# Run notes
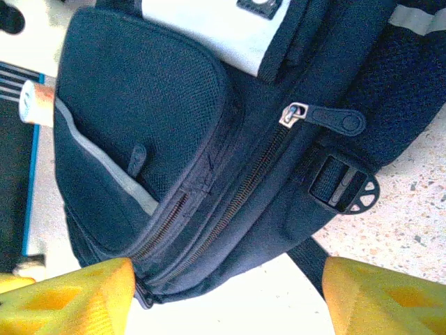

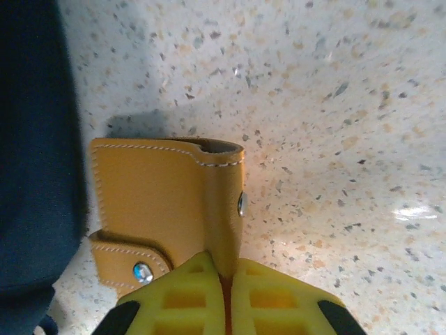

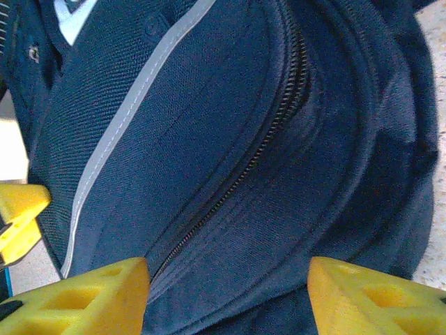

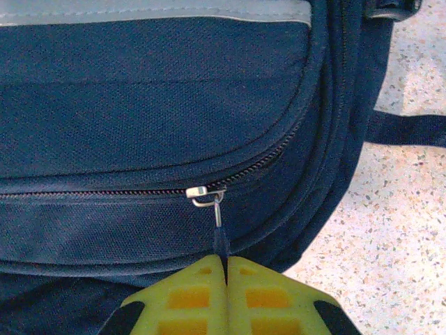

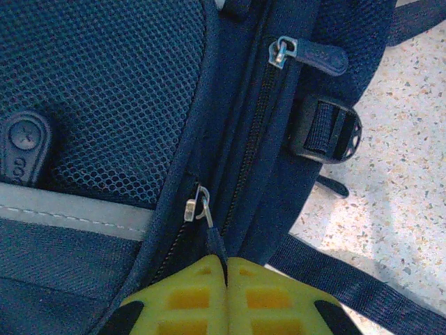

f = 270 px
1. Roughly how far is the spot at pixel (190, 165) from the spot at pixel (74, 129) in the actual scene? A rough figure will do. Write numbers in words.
four centimetres
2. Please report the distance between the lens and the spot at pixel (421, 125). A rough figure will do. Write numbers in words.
nineteen centimetres
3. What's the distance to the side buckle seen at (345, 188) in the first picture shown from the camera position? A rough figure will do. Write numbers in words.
fifteen centimetres
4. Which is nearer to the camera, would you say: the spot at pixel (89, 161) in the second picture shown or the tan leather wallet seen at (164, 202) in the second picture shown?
the tan leather wallet seen at (164, 202) in the second picture shown
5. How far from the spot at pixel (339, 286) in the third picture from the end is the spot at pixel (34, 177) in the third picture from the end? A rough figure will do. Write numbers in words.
twenty-five centimetres
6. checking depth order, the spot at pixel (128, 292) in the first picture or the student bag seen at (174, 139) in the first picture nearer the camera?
the spot at pixel (128, 292) in the first picture
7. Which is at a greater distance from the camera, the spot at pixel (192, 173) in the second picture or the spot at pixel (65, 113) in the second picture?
the spot at pixel (65, 113) in the second picture
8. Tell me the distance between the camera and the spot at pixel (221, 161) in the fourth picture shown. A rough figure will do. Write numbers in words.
ten centimetres
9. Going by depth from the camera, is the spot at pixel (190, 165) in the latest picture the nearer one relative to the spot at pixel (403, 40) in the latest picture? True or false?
true
